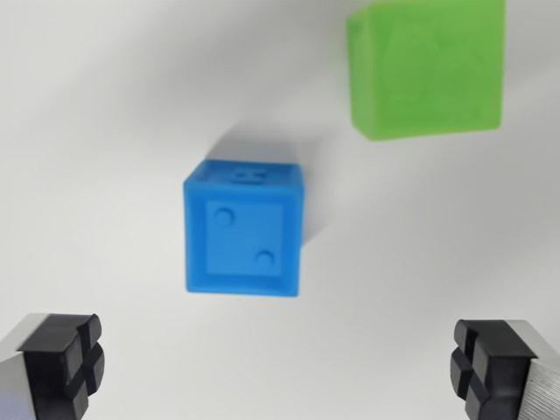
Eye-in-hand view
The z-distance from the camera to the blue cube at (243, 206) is 20.1cm.
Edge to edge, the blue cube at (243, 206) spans 5.2cm.
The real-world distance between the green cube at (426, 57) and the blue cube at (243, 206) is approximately 9.9cm.
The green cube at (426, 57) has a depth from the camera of 18.0cm.
